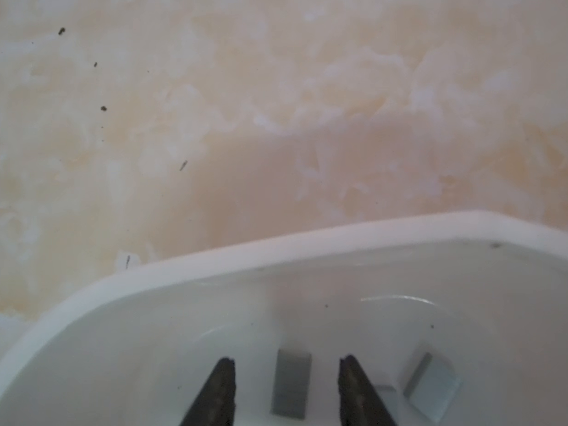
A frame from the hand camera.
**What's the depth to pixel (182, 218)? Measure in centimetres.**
13.9

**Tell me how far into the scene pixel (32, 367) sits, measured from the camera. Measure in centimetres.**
6.8

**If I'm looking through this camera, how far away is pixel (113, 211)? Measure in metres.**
0.142

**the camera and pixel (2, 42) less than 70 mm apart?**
no

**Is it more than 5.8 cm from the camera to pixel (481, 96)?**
yes

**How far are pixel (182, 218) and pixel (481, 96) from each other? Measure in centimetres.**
14.7

